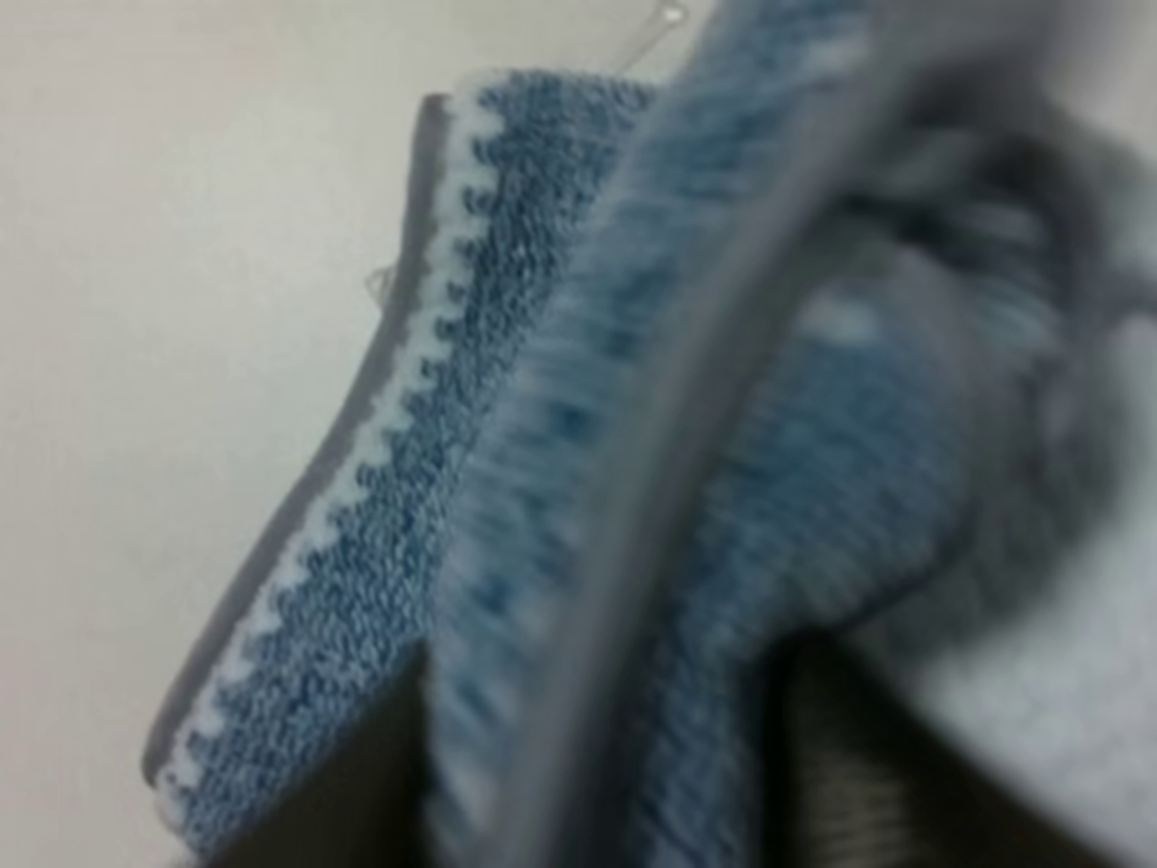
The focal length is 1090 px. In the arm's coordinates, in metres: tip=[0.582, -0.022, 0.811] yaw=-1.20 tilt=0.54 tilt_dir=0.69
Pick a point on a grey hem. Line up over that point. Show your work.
Grey hem: pixel (317, 490)
Where the gripper would land: (678, 660)
Offset right in the picture ~ -0.058 m
Offset up in the picture ~ 0.029 m
Picture right, in the arm's axes = (cos(yaw), sin(yaw)) = (cos(-1.20), sin(-1.20)) = (0.362, -0.932)
Picture up, in the arm's axes = (-sin(yaw), cos(yaw)) = (0.932, 0.362)
Move = offset right * picture right + offset up * picture up = -0.058 * (0.362, -0.932) + 0.029 * (0.932, 0.362) = (0.006, 0.065) m
Goal = tip + move = (0.582, -0.022) + (0.006, 0.065) = (0.588, 0.043) m
Length of the move = sqrt(0.006**2 + 0.065**2) = 0.065 m
Lined up before moving (within 0.02 m)? 0.065 >= 0.02, so no
